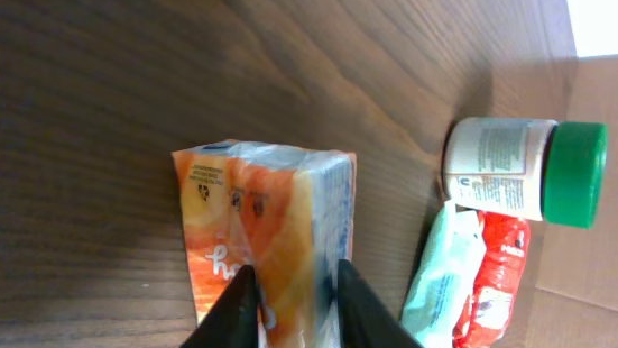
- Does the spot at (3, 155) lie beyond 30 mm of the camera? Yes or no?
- Yes
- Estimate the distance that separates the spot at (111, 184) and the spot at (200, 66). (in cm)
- Close to 5 cm.
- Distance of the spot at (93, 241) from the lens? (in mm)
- It's 97 mm away.
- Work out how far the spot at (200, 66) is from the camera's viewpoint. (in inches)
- About 4 in from the camera.
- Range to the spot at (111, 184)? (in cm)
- The camera is 10 cm from the spot at (111, 184).
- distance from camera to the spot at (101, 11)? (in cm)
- Depth: 9 cm.
